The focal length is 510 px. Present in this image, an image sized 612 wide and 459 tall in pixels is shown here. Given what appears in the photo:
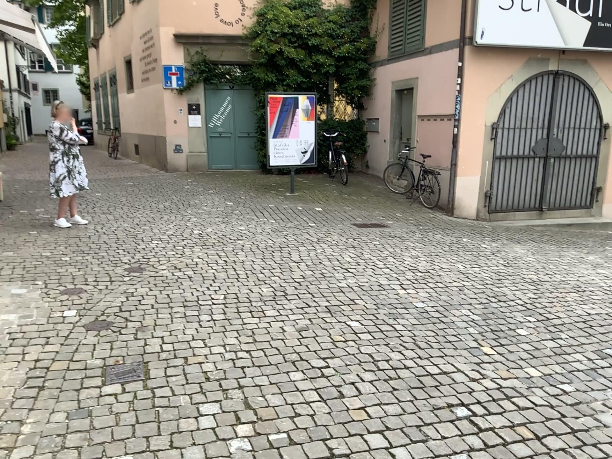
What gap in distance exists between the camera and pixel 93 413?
253cm

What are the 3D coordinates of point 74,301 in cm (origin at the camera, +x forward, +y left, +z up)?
(406, 181, -57)

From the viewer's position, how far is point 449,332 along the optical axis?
384 centimetres

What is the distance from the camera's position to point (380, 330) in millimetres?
3791

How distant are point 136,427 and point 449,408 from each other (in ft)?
5.31

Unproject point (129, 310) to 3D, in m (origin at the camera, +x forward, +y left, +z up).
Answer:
(3.92, 1.33, -0.63)

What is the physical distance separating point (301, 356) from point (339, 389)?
462 millimetres

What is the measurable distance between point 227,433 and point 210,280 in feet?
8.13

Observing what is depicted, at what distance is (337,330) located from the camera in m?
3.74

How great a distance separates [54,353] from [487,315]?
10.8 feet

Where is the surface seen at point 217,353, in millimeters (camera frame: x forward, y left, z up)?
(3244, 532, -792)

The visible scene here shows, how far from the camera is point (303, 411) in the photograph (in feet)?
8.65

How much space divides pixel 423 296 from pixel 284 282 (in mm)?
1294

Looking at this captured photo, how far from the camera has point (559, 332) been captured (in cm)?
399

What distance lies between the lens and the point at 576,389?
3.08 metres

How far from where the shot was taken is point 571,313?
4430mm

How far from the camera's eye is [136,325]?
12.0 feet
